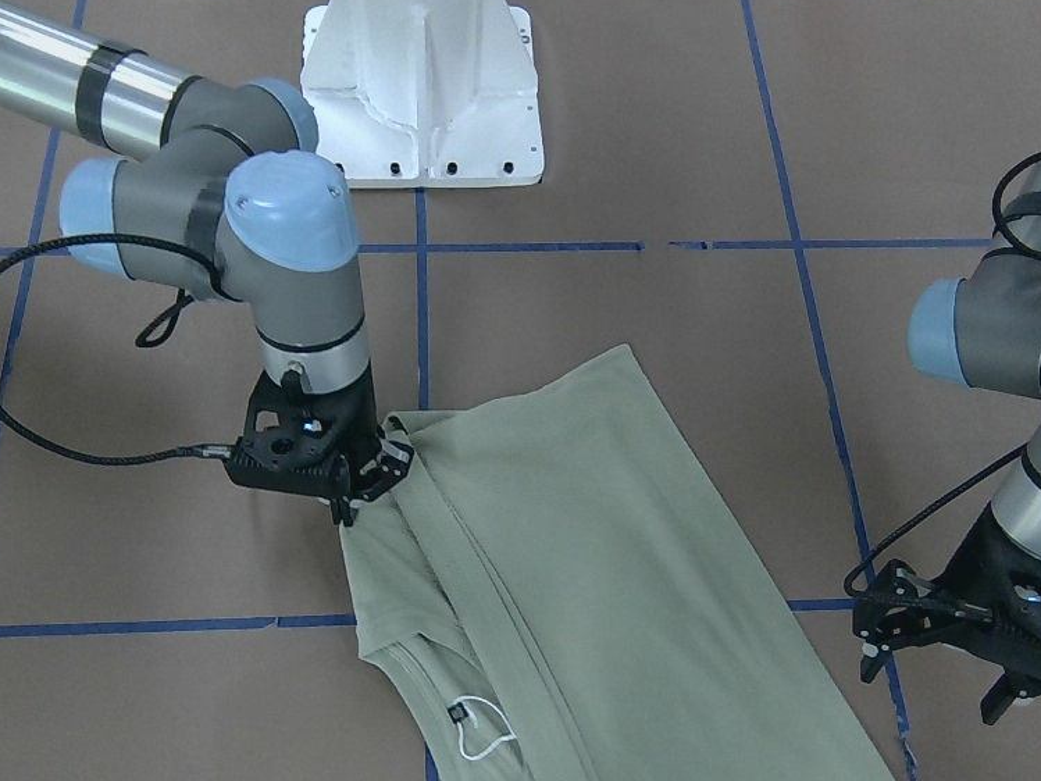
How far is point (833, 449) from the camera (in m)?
0.93
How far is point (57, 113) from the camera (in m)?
0.71
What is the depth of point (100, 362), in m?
0.93
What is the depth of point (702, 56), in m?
1.13
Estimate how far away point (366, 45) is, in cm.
97.9
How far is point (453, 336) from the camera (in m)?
0.96
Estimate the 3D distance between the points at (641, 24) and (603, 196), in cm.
26.7
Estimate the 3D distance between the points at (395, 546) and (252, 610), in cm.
13.5
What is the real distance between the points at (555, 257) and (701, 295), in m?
0.16
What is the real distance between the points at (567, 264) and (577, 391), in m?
0.17
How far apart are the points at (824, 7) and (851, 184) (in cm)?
28.3
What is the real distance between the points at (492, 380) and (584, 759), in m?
0.37
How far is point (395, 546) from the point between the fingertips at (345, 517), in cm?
5.1
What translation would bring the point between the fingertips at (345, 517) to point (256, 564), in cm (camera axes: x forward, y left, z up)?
0.8, 8.0, -4.2
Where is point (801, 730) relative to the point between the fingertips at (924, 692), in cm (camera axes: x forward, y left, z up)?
6.6, 7.2, -4.5
